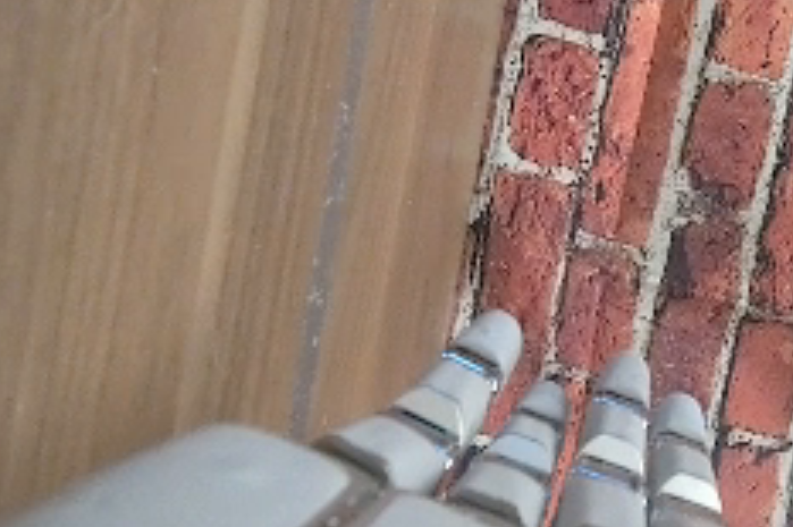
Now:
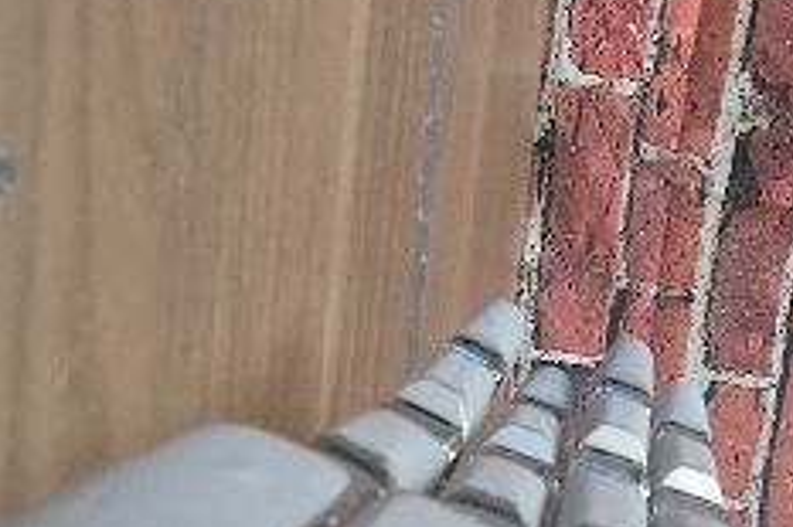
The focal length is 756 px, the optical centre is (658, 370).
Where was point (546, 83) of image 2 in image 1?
[483, 167]
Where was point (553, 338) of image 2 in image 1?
hidden
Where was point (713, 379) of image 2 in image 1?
hidden
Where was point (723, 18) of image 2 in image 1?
[663, 116]
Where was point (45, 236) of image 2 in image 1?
out of view
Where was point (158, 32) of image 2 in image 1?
out of view
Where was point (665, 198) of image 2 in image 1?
[599, 286]
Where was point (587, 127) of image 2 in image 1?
[522, 212]
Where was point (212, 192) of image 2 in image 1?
[20, 275]
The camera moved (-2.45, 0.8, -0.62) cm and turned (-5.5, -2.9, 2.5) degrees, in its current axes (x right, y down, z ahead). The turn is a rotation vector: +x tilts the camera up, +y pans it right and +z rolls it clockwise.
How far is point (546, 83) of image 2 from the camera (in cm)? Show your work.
Same point in image 1: (483, 167)
Lens distortion: small, but non-square pixels can throw off triangulation
Depth by eye ≈ 55.1 cm
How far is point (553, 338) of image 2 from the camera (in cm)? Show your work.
Same point in image 1: hidden, so can't triangulate
Depth by eye ≈ 57.6 cm
